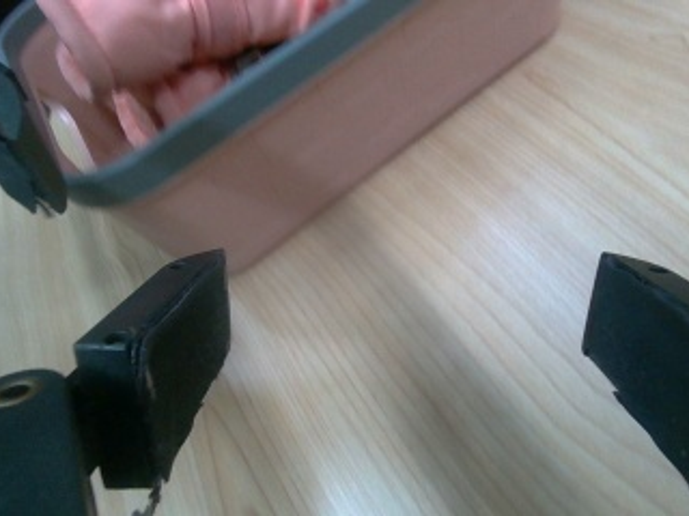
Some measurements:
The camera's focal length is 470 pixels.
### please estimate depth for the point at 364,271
approx. 213 mm

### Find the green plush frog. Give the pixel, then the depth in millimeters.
I'd need a view that shows the green plush frog, and this one doesn't.

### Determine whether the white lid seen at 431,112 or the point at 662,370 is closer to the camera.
I can't spot any white lid.

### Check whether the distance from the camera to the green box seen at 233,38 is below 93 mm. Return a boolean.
No green box in view, so I can't say.

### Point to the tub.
358,119

